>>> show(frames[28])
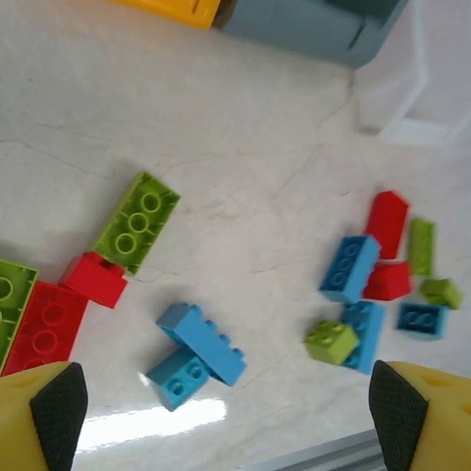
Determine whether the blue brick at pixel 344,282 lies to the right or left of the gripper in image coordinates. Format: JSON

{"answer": "right"}

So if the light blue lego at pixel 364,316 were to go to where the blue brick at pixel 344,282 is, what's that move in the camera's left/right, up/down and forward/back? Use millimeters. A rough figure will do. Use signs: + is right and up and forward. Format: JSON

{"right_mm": -22, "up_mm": 33, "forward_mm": -12}

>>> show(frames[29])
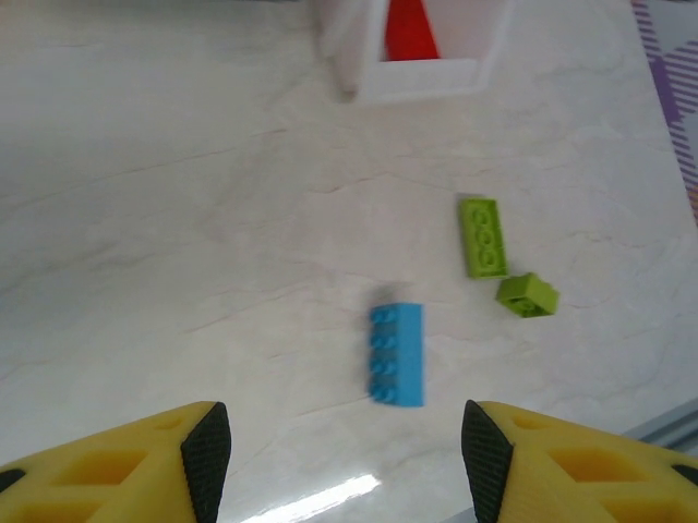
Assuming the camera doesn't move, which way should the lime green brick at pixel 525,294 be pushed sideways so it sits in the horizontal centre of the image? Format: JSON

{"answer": "left"}

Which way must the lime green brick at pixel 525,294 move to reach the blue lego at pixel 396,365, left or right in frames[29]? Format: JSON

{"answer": "left"}

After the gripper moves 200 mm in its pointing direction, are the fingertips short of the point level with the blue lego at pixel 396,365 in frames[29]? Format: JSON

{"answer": false}

